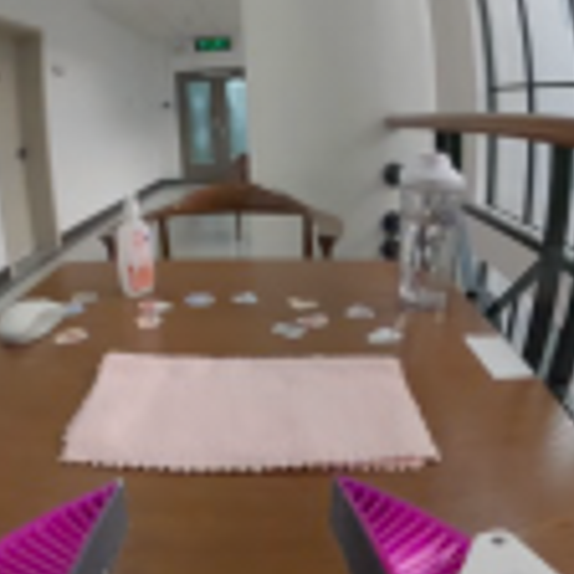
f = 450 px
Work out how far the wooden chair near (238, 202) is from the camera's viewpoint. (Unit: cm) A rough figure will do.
Roughly 137 centimeters.
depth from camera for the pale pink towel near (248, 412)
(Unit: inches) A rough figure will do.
Somewhere near 15 inches.
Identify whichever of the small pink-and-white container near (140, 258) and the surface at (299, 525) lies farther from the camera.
The small pink-and-white container near (140, 258), I'd say.
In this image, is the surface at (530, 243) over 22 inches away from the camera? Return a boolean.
true
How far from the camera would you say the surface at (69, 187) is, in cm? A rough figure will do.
401 centimeters.
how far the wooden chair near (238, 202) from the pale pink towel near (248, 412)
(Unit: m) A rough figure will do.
Somewhere around 1.06 meters.
